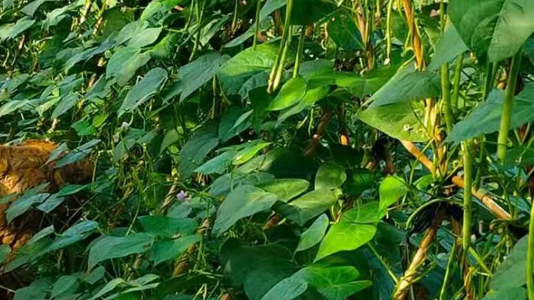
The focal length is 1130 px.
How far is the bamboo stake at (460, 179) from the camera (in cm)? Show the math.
Opposite edges: (402, 145), (511, 216)
True size ≈ 13.6 cm
Apparent size = √((511 − 402)² + (216 − 145)²) = 130 px
Distance from the camera = focal length × true size / apparent size = 1130 × 13.6 / 130 = 118.2 cm
